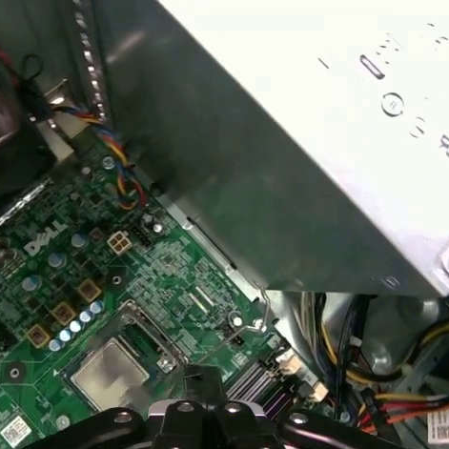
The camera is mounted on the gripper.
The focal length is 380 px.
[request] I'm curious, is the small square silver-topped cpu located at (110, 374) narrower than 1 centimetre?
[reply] No
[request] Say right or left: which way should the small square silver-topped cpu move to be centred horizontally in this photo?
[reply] Right
